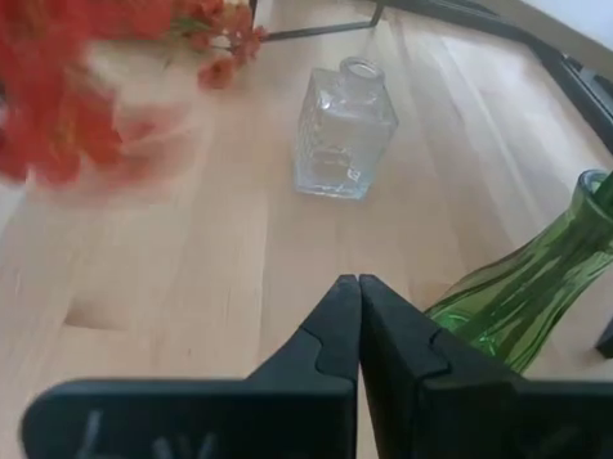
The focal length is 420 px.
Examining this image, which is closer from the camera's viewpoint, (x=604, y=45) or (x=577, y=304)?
(x=604, y=45)

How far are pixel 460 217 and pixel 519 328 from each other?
0.138 m

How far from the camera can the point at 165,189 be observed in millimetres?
268

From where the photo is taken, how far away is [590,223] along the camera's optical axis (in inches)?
5.99

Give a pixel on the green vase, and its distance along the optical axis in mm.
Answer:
(546,274), 179 mm

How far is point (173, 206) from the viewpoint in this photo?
26.1cm

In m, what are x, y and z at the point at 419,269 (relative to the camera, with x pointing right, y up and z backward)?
(0.075, -0.027, -0.277)

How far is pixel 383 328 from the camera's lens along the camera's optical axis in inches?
3.05

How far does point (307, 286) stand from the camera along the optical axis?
0.247 meters

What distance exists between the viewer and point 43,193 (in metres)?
0.244

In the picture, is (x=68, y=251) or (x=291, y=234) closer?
(x=68, y=251)

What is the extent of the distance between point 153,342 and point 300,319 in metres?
0.076

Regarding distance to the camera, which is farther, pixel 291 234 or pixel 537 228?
pixel 537 228

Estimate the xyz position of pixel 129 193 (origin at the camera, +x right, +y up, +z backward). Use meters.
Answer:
(-0.109, 0.022, -0.259)

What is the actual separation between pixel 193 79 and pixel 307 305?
22.7 cm

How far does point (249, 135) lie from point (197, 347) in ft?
0.573

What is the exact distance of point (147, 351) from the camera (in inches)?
7.89

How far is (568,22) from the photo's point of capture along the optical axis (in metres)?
0.218
